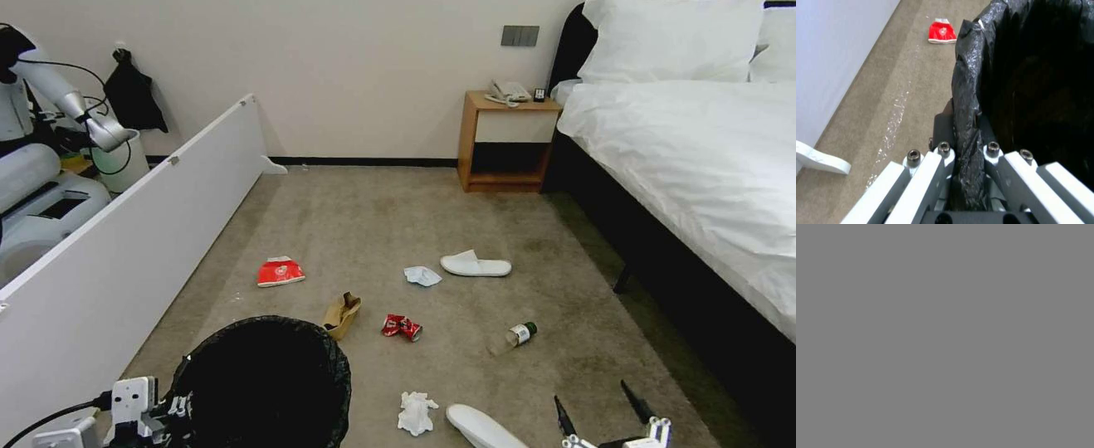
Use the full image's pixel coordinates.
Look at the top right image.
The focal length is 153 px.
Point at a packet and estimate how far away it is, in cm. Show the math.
Pixel: (941, 32)
Opposite edges: (928, 31), (954, 31)
Apparent span = 954 − 928 = 26 px
Actual span ≈ 15.0 cm
Distance from the camera = focal length × actual span / apparent span = 153 × 15.0 / 26 = 88.3 cm
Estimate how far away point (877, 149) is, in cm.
55.3
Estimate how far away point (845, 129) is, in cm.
57.7
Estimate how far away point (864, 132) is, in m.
0.581
